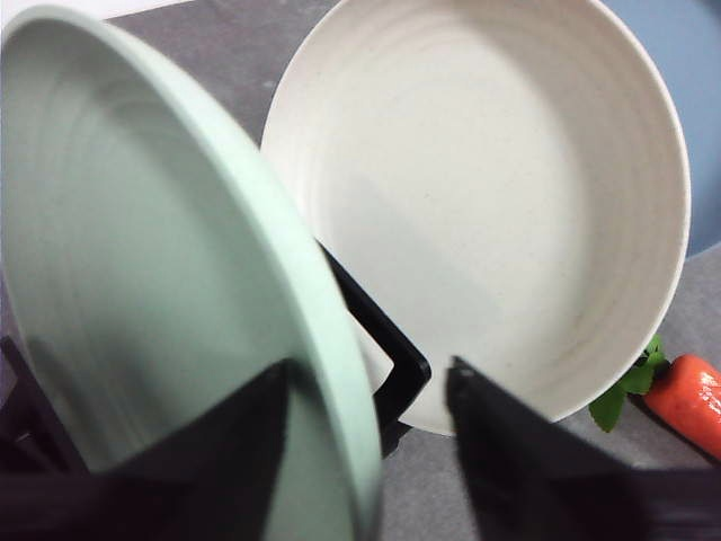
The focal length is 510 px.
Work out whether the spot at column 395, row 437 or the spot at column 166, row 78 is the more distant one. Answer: It's the spot at column 395, row 437.
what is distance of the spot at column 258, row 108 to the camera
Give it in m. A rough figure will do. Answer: About 0.41 m from the camera.
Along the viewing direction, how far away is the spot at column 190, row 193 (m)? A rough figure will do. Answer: Its depth is about 0.15 m.
